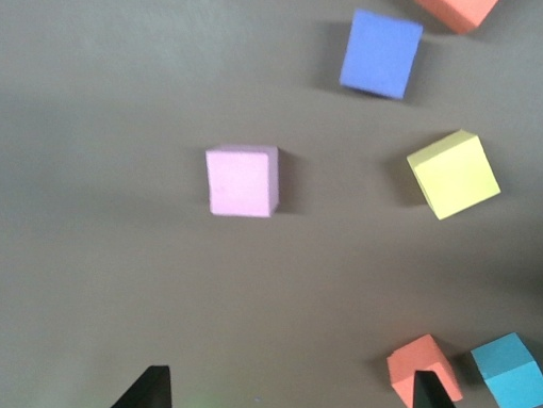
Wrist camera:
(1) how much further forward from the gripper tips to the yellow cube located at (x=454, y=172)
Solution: approx. 23.6 cm
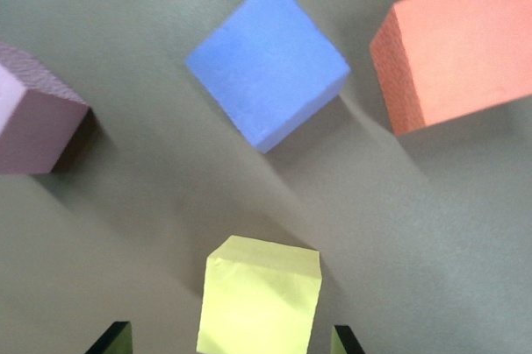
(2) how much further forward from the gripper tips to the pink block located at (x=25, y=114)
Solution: approx. 4.9 cm
